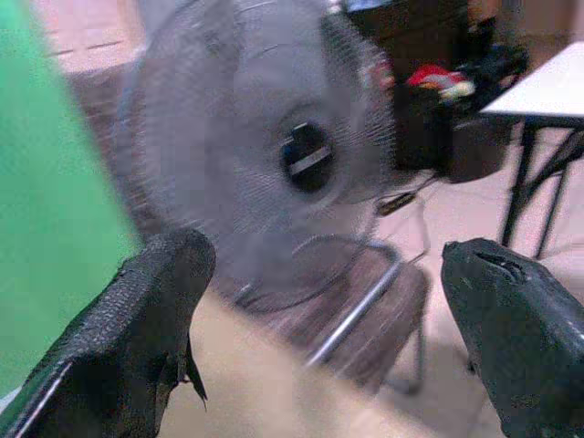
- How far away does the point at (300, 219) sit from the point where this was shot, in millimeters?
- Approx. 512mm
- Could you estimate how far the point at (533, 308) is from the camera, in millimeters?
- Approx. 66mm
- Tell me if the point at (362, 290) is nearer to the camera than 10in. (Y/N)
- N
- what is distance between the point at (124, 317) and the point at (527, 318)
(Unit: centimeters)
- Approx. 7.0cm
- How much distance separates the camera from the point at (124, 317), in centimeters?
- Approx. 6.2cm
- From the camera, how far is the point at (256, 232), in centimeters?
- Approx. 48.1cm
